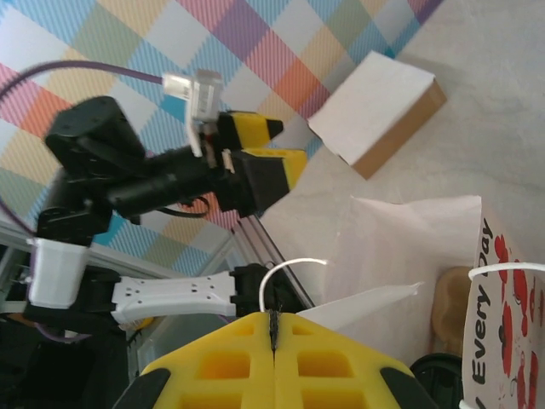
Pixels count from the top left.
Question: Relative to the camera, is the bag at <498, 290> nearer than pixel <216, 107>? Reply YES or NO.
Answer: YES

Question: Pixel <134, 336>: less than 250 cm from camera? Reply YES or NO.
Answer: YES

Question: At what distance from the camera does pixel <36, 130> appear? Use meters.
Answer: about 0.601 m

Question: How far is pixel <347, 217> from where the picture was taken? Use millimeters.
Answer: about 316 mm

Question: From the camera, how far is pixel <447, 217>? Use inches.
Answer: about 11.0 in

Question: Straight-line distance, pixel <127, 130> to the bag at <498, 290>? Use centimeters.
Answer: about 33.1 cm

